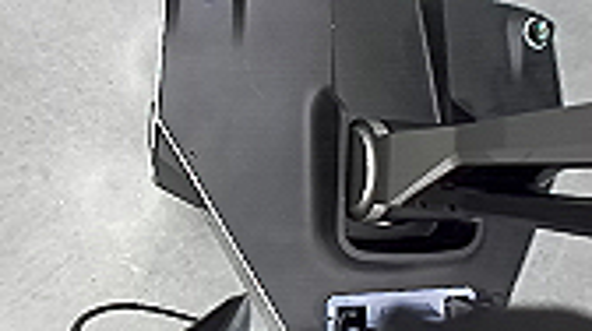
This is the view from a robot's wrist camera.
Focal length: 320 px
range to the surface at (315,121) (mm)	423
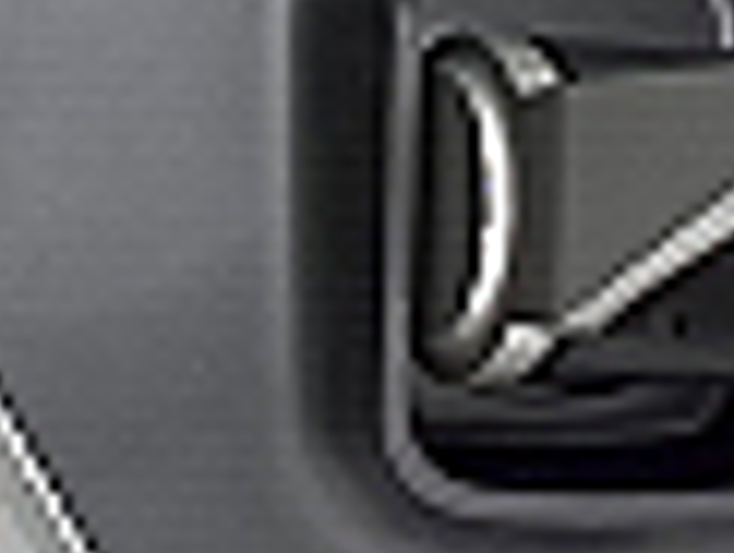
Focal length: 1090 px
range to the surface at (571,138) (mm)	345
